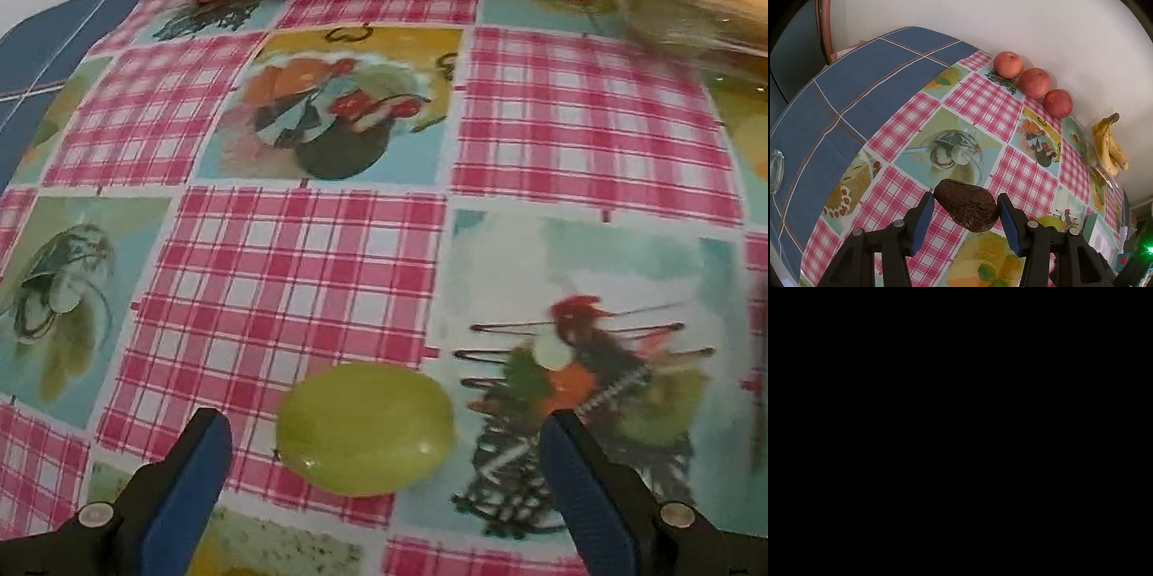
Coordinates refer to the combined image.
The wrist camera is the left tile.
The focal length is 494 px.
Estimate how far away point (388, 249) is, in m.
0.186
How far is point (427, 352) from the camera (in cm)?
16.8
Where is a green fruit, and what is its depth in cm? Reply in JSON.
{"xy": [366, 428], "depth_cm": 12.7}
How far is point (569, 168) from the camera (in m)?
0.185
